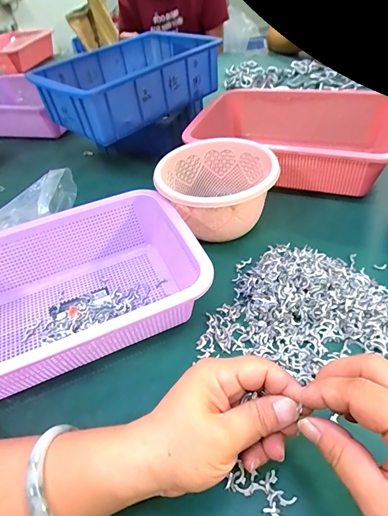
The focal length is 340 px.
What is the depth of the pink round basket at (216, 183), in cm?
44.1
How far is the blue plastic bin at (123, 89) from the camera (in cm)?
62.0
